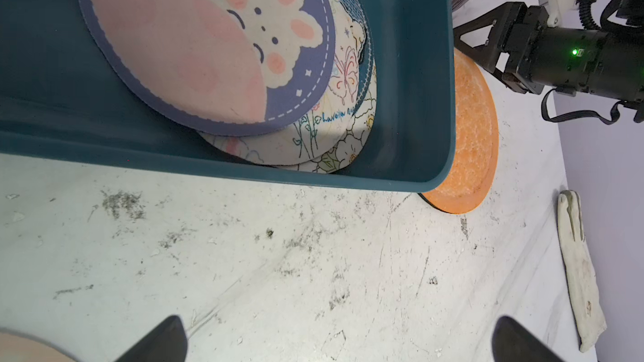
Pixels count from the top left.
Query: how much up/down does the arm need to go, in the end effector's frame, to face the dark teal storage box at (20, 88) straight on
Result: 0.046 m up.
Query: Along the approach vector, what's the offset from the TCP to the dark teal storage box?
Result: 0.105 m.
Query: In the left-right direction, how far is the dark teal storage box from the fingers?
Result: 0.180 m to the left.
